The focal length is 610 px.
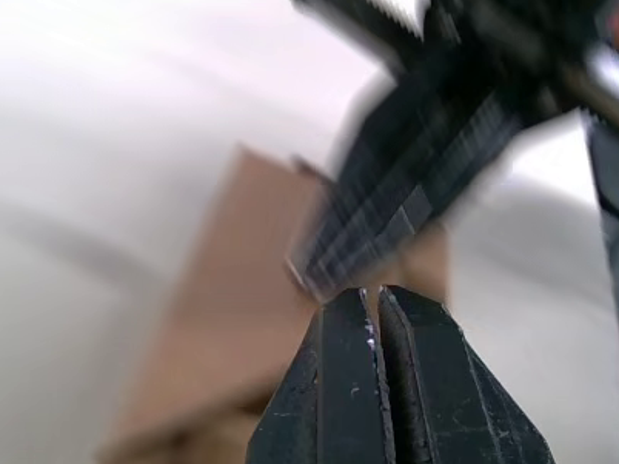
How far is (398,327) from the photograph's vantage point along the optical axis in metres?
0.077

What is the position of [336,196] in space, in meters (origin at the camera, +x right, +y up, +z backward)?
(0.005, 0.007, -0.125)

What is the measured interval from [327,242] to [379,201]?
14mm

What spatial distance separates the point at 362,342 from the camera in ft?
0.242

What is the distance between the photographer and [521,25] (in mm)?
135

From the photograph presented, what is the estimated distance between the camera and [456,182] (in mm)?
130

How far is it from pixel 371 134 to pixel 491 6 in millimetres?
40

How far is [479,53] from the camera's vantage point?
144 mm

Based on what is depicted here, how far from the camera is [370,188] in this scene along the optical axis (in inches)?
4.94

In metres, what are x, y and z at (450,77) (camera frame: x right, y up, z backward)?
(0.033, 0.036, -0.141)

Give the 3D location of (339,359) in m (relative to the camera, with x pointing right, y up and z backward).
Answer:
(0.004, -0.015, -0.071)

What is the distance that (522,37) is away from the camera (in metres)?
0.135

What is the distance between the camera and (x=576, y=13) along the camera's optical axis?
0.132m

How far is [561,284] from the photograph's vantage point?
1.035ft
